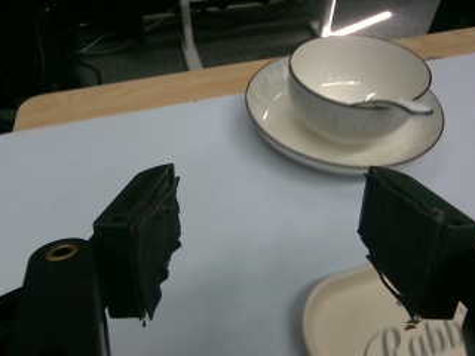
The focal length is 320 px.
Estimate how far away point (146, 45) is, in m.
1.77
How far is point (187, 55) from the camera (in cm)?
163.8
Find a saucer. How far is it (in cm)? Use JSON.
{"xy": [398, 147], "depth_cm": 28.6}
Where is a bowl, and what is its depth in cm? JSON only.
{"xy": [359, 79], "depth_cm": 31.1}
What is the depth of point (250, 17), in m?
1.98
